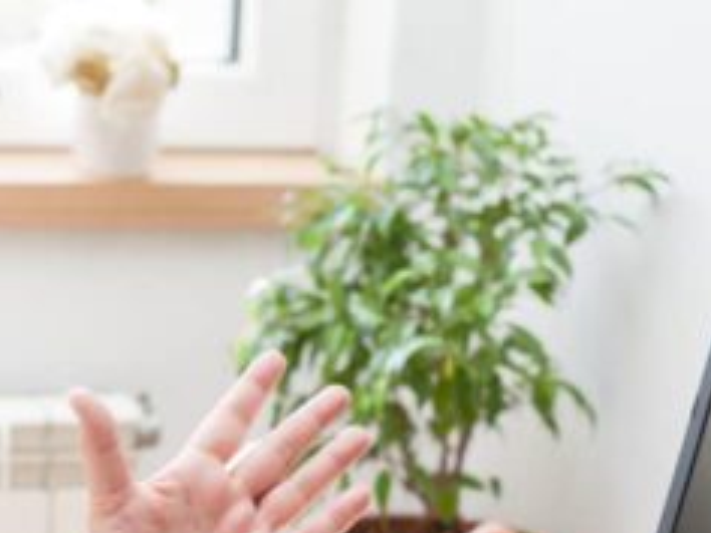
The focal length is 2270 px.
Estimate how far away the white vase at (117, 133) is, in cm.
256.8
